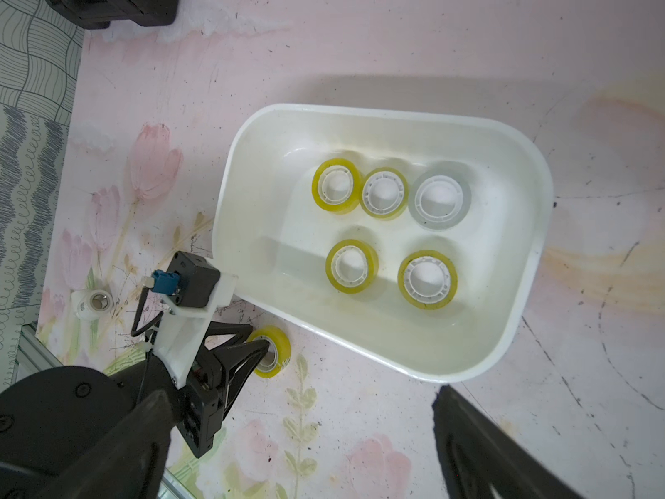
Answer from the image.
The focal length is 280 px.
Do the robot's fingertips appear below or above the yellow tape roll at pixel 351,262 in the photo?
Below.
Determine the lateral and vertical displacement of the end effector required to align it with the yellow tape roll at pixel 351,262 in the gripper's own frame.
Right by 5.0 cm, down by 5.0 cm.
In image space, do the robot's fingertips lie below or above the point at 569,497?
Above.
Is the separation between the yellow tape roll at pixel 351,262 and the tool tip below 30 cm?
Yes.
